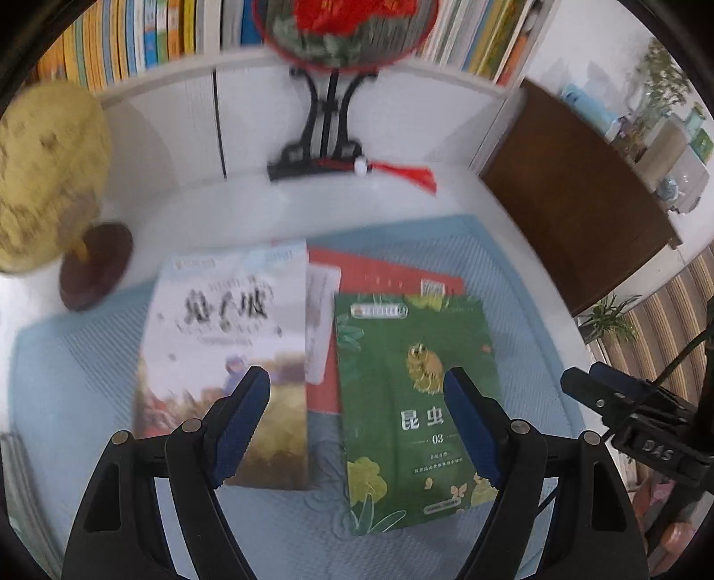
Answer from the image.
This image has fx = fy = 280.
Give the depth of pixel [427, 80] relative to the camera.
Answer: 299 millimetres
Give the depth of pixel [276, 107] relative to the camera.
Answer: 278 millimetres
Give the depth of pixel [304, 89] relative to the camera.
Answer: 268 millimetres
Give the depth of pixel [427, 524] relative to the camera.
Answer: 175 millimetres
Give the depth of pixel [245, 190] relative to the camera.
Answer: 339 millimetres
Give the depth of pixel [189, 109] relative to the camera.
Answer: 227 millimetres
